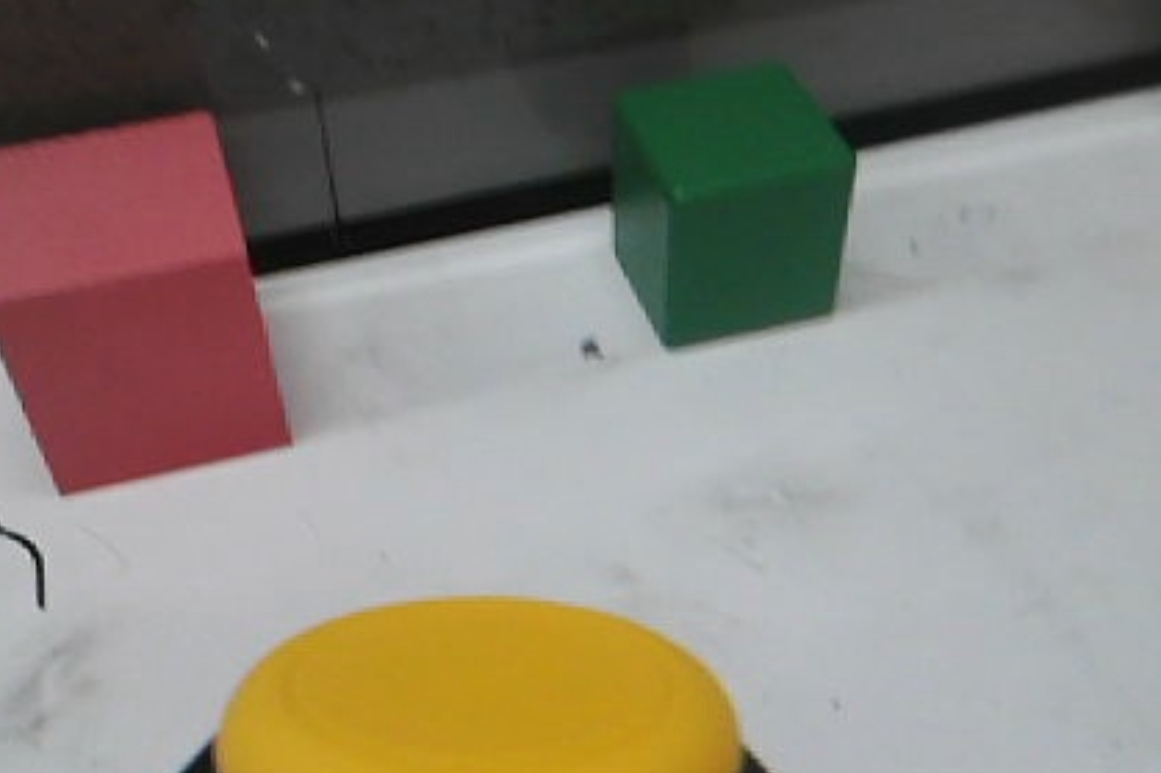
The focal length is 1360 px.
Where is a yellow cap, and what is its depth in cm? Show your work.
Pixel: (430, 741)
Opposite edges: (217, 741), (738, 741)
Size in the image = 738 - 217 = 521 px
Real size ≈ 3.9 cm
Depth = focal length · real size / size in the image = 1360 · 3.9 / 521 = 10.2 cm
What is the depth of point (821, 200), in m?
0.341
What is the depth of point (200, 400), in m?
0.327
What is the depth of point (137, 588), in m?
0.315
